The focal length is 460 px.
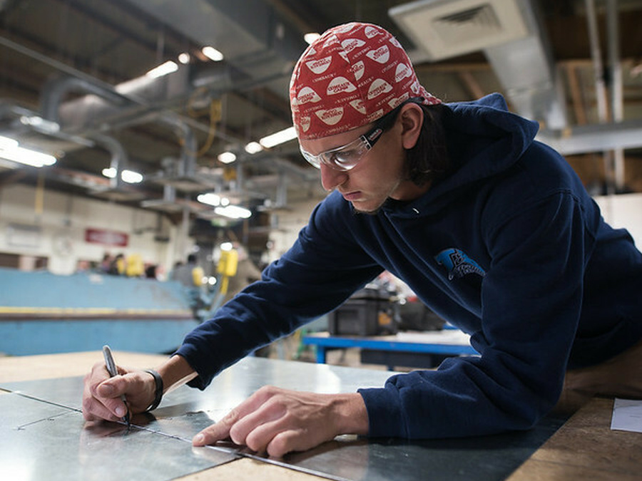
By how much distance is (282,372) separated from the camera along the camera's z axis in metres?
1.40

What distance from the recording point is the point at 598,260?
947 mm

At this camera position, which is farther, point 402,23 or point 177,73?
point 177,73

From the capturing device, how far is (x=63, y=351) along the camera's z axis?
3.83 meters

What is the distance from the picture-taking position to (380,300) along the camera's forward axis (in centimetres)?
277

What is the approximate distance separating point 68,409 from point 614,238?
1162 mm

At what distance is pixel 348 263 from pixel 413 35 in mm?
2363

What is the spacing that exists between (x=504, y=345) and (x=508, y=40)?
3031mm

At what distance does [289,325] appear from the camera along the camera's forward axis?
3.84 ft

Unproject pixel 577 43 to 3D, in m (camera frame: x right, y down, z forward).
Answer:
(2.40, -1.85, 4.36)

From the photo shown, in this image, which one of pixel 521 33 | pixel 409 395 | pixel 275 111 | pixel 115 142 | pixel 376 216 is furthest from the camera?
pixel 275 111

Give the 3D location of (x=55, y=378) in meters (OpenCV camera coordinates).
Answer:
(-0.72, 0.37, 1.22)

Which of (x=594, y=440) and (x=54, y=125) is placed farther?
(x=54, y=125)

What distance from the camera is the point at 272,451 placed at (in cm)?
60

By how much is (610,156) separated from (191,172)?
7.40 meters

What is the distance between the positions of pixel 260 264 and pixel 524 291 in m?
5.08

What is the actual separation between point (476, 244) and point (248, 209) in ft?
19.2

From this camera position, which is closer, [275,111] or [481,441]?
[481,441]

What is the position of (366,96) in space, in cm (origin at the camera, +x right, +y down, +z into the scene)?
(8, -27, 86)

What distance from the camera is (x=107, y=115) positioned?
5.35m

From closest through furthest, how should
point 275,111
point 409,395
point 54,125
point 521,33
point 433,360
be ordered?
point 409,395 → point 433,360 → point 521,33 → point 54,125 → point 275,111

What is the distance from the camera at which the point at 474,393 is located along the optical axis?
700 millimetres

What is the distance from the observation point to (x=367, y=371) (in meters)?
1.40
